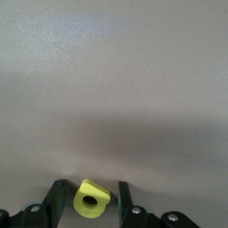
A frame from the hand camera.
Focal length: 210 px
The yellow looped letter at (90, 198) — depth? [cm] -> 16 cm
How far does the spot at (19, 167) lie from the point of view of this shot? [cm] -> 15 cm
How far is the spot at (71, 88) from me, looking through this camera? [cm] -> 15 cm
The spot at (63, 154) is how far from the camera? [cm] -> 15 cm
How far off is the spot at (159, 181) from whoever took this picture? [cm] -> 15 cm
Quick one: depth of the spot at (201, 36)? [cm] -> 14 cm
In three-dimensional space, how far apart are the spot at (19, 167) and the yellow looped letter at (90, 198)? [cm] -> 6 cm
